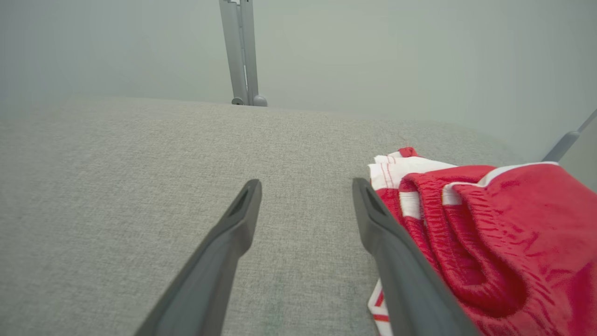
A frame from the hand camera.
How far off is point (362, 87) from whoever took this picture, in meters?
Point (362, 87) sits about 0.615 meters away.
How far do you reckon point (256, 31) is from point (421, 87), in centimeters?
I'd say 44.3 centimeters.
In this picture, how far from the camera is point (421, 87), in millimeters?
That's 598 millimeters.
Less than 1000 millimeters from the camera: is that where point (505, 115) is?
Yes.
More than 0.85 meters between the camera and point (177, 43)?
No.
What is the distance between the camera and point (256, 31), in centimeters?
It's about 54.9 centimeters away.
